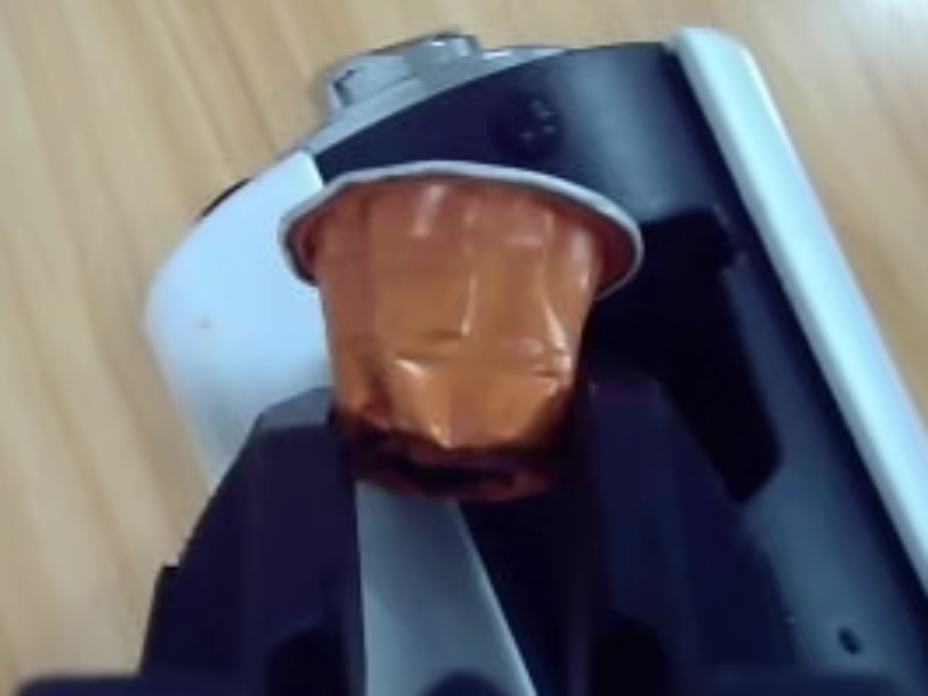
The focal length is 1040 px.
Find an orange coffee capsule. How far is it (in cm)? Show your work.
Location: (456, 271)
Endpoints: (462, 166), (462, 498)
Apparent span = 498 - 166 = 332 px
Actual span ~ 3.4 cm
Depth = focal length * actual span / apparent span = 1040 * 3.4 / 332 = 10.7 cm
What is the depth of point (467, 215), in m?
0.10
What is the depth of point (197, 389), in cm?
13.8
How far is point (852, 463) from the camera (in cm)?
12.4
